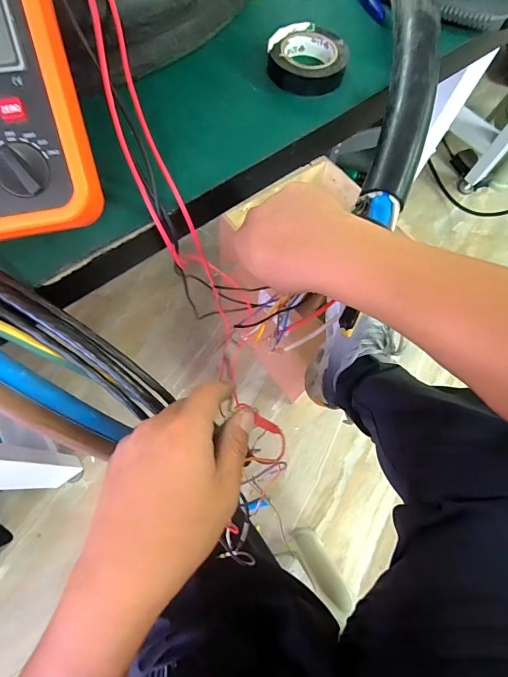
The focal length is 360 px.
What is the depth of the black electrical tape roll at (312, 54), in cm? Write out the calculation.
Opposite edges: (267, 59), (348, 59)
True span ≈ 7.5 cm
Apparent span = 348 − 267 = 81 px
Distance = focal length × true span ÷ apparent span = 360 × 7.5 ÷ 81 = 33.3 cm
